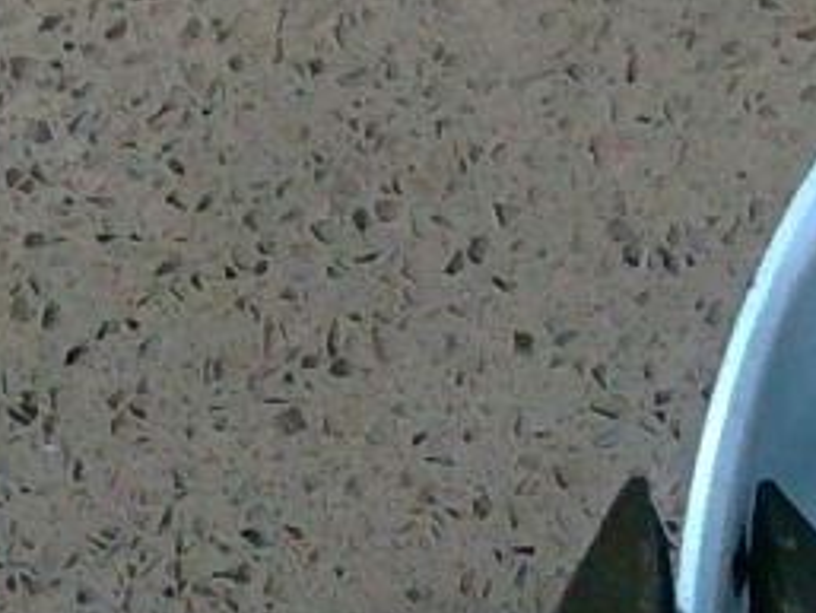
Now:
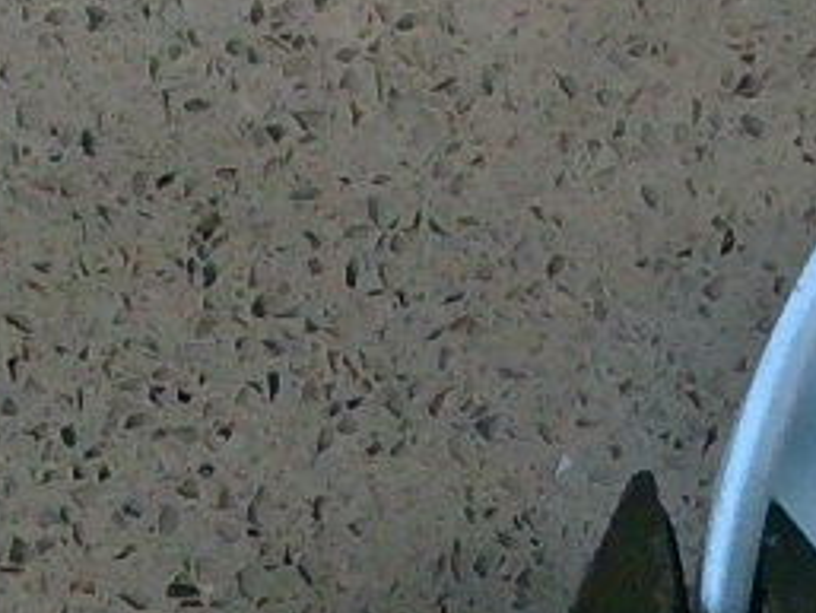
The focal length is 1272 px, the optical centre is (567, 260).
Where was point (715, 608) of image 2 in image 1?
on the gripper
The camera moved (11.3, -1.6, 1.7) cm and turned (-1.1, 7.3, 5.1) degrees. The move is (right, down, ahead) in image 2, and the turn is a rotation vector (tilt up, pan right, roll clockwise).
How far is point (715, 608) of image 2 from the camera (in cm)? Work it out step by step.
Same point in image 1: it moves with the camera, so can't triangulate
Estimated depth ≈ 8.3 cm
